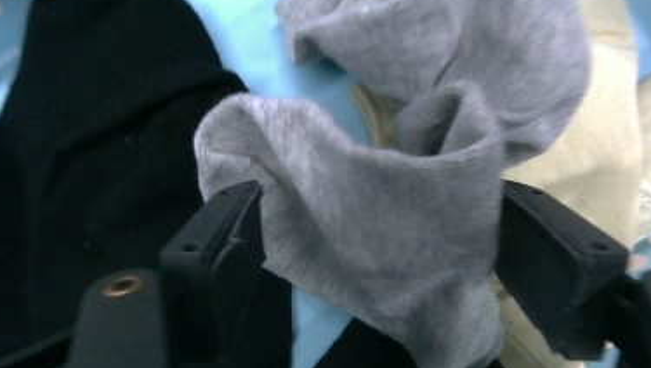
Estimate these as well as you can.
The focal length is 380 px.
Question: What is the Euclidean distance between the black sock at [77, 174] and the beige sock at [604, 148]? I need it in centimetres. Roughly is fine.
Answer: 17

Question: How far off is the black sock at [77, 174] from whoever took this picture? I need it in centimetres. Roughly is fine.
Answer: 12

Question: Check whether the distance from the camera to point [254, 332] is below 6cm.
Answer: No

